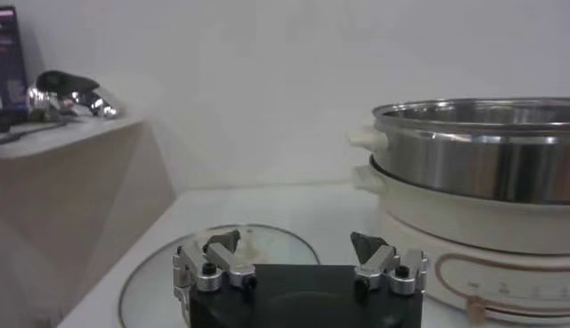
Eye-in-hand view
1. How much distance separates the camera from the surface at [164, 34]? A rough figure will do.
The surface at [164, 34] sits about 63 cm away.
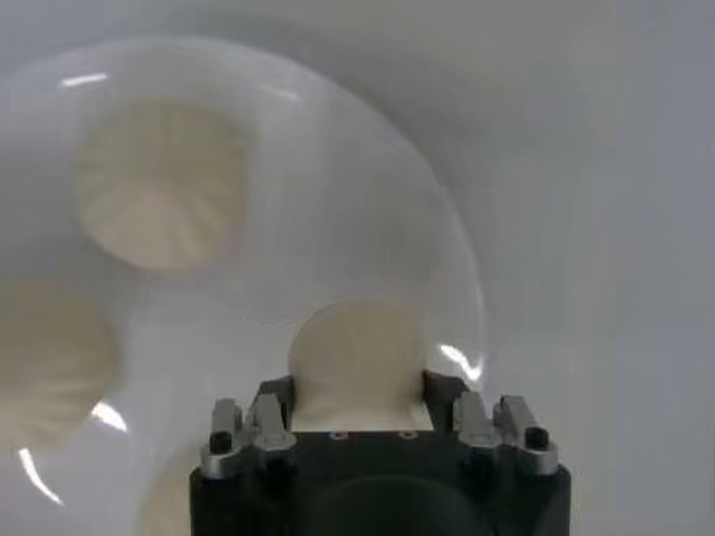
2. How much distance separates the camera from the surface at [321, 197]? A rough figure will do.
The surface at [321, 197] sits about 28 cm away.
